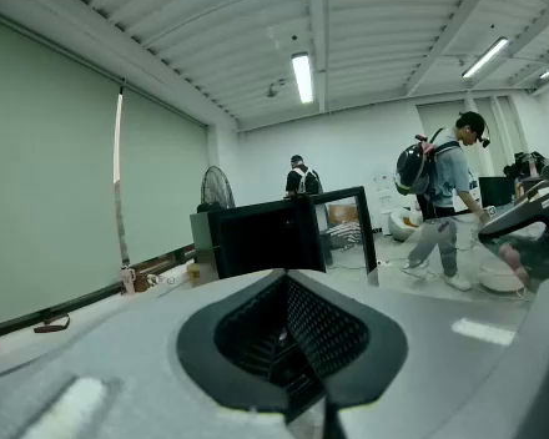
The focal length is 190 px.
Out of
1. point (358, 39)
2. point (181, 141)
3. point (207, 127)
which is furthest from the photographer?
point (207, 127)

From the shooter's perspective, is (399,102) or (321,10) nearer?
(321,10)

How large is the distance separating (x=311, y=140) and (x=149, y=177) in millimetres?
3116

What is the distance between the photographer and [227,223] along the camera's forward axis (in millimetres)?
624

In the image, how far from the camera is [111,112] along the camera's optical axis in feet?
4.492

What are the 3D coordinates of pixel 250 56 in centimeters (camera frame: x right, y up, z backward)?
(-33.9, 205.5, -183.0)

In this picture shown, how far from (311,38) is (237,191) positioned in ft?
9.691

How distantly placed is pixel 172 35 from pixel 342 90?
3049mm

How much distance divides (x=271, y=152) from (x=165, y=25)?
3.037 m

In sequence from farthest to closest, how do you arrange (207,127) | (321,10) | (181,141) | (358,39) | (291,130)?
(291,130) > (207,127) > (181,141) > (358,39) > (321,10)

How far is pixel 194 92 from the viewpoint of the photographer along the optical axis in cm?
230.1

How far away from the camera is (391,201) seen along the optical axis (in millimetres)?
3344

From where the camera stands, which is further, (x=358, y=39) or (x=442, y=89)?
(x=442, y=89)

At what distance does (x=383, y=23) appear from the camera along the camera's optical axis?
1.253 m

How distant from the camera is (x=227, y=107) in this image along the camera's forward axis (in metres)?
3.141

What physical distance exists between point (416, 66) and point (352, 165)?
2282 mm

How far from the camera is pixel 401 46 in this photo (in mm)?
1645

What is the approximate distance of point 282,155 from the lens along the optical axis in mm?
3858

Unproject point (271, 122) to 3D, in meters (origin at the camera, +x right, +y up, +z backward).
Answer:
(-0.080, 2.083, -3.700)

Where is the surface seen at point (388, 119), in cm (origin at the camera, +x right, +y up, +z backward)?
(249.3, 208.3, -326.6)

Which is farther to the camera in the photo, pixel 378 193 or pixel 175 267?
pixel 378 193

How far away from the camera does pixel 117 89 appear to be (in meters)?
1.367

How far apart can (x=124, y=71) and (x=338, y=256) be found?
8.409ft
